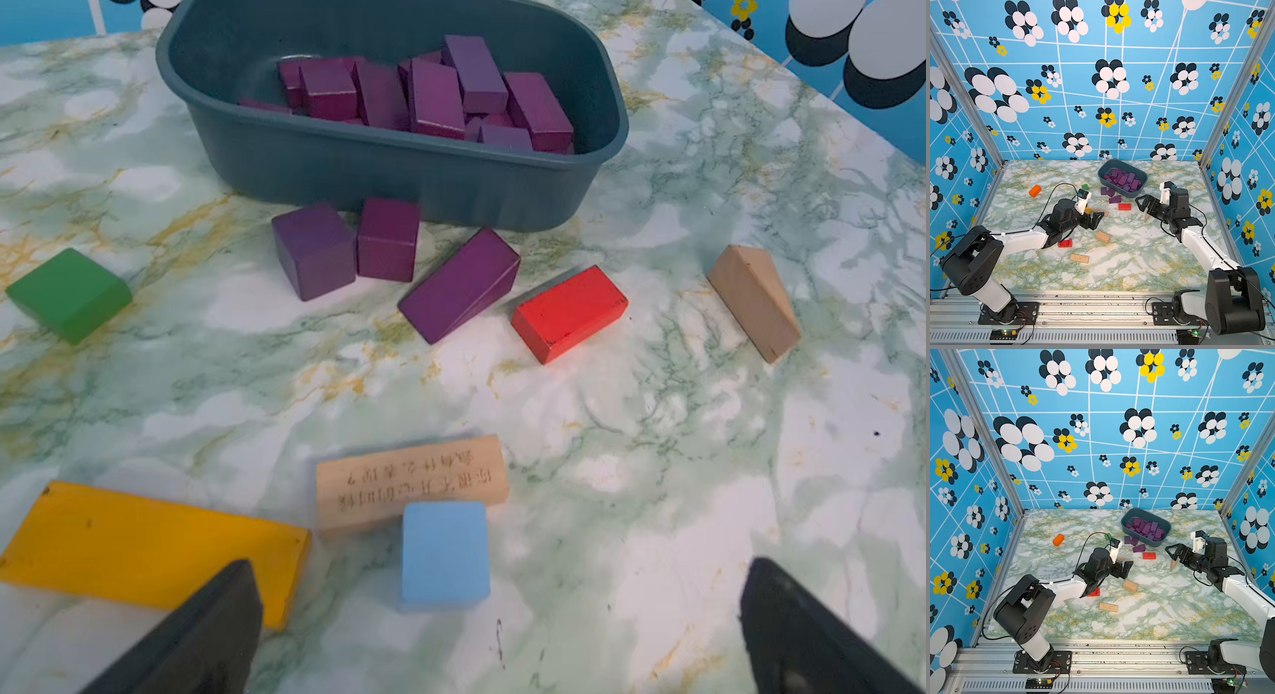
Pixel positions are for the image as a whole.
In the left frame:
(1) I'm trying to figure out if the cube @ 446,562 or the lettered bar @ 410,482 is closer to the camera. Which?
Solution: the cube
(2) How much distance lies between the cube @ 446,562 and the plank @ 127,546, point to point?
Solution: about 10.7 centimeters
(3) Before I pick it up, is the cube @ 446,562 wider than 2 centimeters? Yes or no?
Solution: yes
